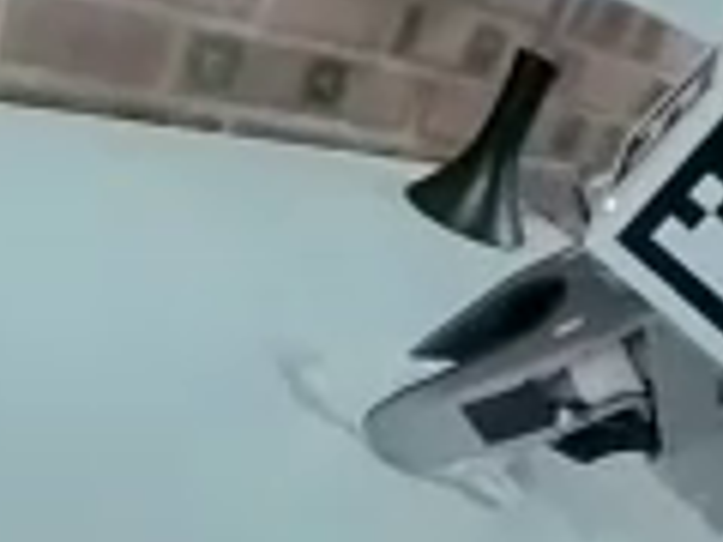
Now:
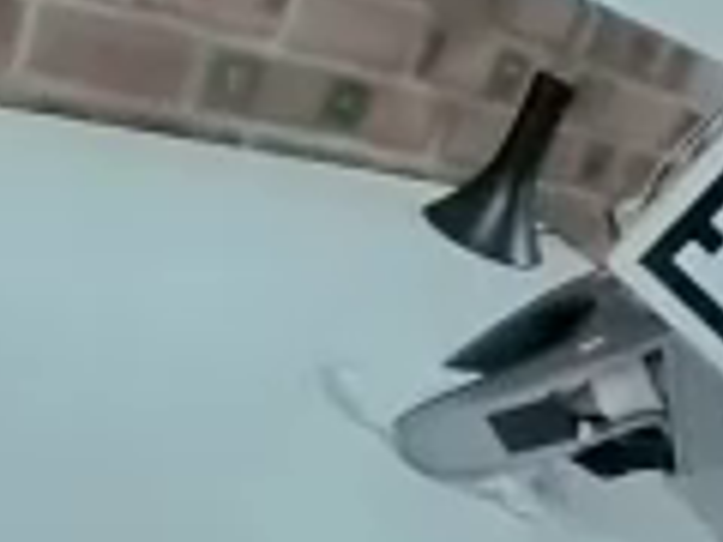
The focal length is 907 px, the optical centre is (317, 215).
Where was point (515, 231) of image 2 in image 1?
[498, 211]
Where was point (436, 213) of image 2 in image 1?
[419, 195]
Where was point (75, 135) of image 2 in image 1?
[50, 126]
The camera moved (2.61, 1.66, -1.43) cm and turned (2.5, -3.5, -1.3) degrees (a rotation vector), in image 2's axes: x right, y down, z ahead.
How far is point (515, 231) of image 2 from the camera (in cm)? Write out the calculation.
In image 1: (498, 211)
Lens distortion: small
With the camera's turn undone = (498, 211) rotated by (-2.5, 3.5, 1.3) degrees = (556, 256)
Shift in x = 556 - 515 = 41 px
Pixels from centre = 556 - 317 = 239 px
Depth = (focal length * move right - pixels from centre * move ahead) / shift = (907 * 2.61 - 239 * (-1.43)) / 41 = (2367.27 - (-341.77)) / 41 = 2709.04 / 41 = 66.1 cm
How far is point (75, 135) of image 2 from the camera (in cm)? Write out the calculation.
In image 1: (50, 126)
Lens distortion: small
With the camera's turn undone = (50, 126) rotated by (-2.5, 3.5, 1.3) degrees = (112, 162)
Shift in x = 112 - 75 = 37 px
Pixels from centre = 112 - 317 = -205 px
Depth = (focal length * move right - pixels from centre * move ahead) / shift = (907 * 2.61 - (-205) * (-1.43)) / 37 = (2367.27 - 293.15) / 37 = 2074.12 / 37 = 56.1 cm
